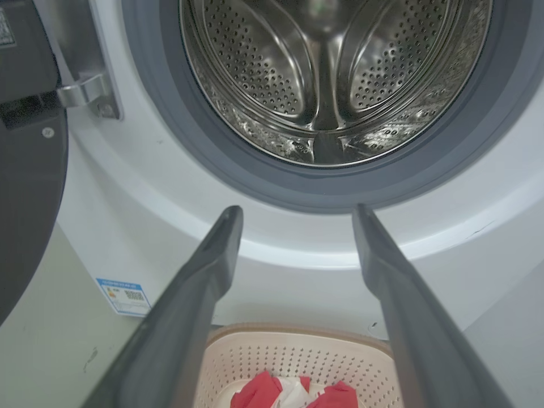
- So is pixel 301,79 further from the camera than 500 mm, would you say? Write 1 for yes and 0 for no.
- 1
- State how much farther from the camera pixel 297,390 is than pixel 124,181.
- ~110 mm
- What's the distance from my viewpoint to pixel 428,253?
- ~320 mm
